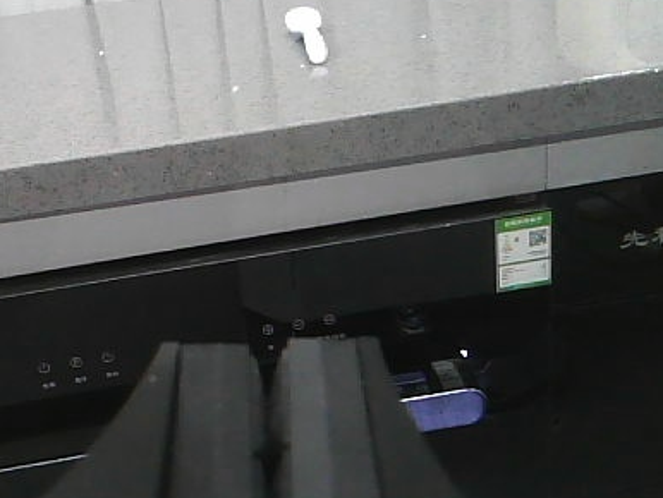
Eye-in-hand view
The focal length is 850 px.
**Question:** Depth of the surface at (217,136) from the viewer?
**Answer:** about 599 mm

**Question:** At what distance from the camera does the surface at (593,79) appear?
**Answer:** about 624 mm

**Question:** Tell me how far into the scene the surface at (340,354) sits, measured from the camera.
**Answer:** about 110 mm

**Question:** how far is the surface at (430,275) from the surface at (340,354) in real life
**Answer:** about 570 mm

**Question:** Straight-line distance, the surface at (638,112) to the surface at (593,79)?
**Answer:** about 46 mm

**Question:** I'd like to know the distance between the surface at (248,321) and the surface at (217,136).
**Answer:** about 153 mm

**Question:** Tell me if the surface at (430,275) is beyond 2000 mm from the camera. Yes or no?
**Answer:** no

